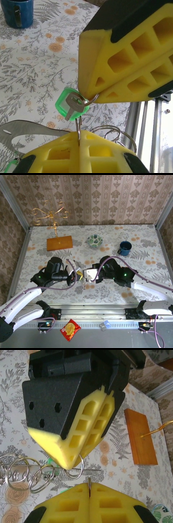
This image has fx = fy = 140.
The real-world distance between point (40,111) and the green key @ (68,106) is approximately 21.8 cm.
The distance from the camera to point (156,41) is 6.4 cm.
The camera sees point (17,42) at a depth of 38.2 cm.
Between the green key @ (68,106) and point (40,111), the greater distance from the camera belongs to point (40,111).
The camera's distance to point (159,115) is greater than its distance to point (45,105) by 7.1 cm.
